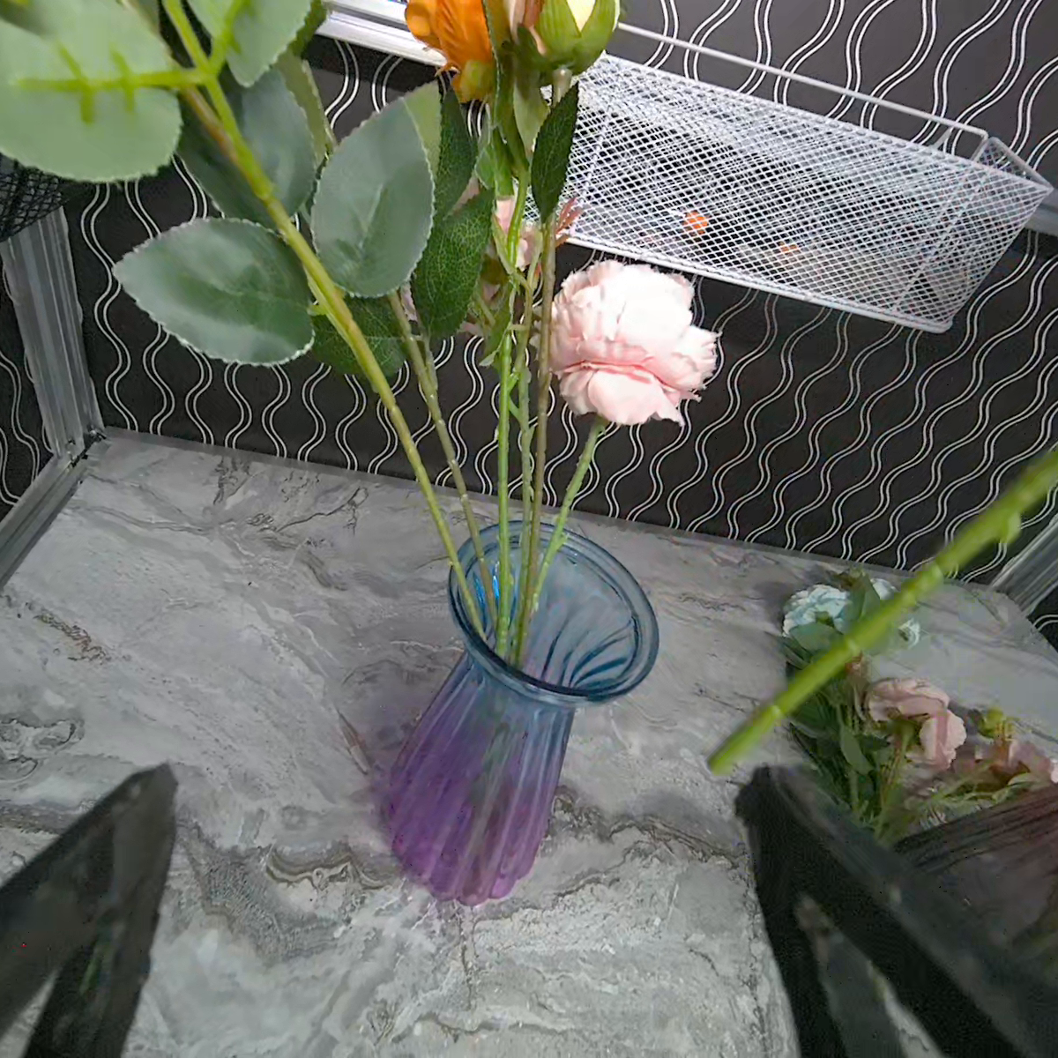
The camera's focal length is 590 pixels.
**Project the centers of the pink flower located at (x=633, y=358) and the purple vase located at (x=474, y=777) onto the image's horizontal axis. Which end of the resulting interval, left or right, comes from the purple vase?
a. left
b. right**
a

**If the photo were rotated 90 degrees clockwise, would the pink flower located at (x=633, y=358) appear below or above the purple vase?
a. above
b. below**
b

